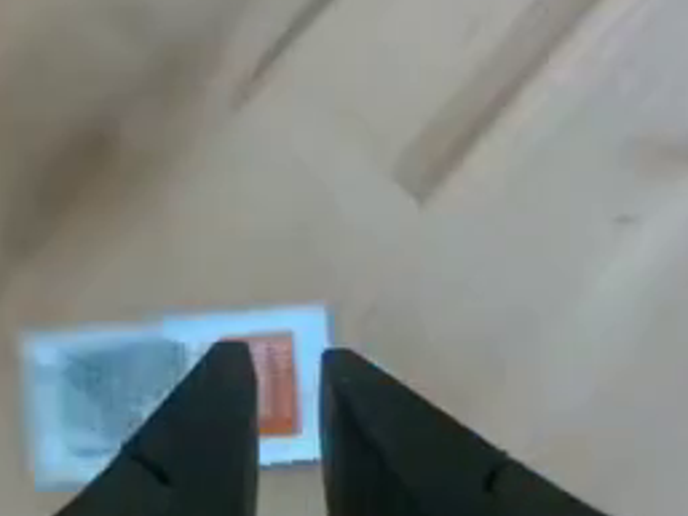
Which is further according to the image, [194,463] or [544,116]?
[544,116]

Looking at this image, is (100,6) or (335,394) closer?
(335,394)

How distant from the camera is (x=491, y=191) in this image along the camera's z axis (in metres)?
0.19

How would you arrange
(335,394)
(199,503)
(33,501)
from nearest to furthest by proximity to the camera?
(199,503)
(335,394)
(33,501)

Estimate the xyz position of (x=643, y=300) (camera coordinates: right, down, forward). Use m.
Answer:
(0.063, 0.009, 0.197)

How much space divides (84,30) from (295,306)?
0.07 m

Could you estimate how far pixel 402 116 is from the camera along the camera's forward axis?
0.619 feet

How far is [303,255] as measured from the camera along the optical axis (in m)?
0.18

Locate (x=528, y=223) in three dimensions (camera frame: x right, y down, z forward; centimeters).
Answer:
(3.8, -0.8, 19.3)

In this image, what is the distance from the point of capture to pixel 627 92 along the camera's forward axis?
19.7cm

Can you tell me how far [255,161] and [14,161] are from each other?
51 mm

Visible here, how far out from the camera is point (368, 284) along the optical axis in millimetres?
187

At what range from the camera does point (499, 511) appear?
2.71 inches

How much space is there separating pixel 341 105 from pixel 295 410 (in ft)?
0.21

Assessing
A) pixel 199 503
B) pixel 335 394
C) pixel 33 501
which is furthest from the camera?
pixel 33 501

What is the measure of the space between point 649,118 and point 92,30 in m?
0.12

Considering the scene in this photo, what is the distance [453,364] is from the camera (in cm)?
19.0

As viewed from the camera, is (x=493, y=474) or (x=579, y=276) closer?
(x=493, y=474)

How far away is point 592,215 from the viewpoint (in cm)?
19.5

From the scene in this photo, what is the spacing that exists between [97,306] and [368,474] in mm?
110

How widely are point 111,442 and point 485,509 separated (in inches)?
4.94

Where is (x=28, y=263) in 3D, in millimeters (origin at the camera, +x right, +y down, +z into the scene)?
(-67, 1, 175)

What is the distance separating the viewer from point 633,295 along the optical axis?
0.20 m
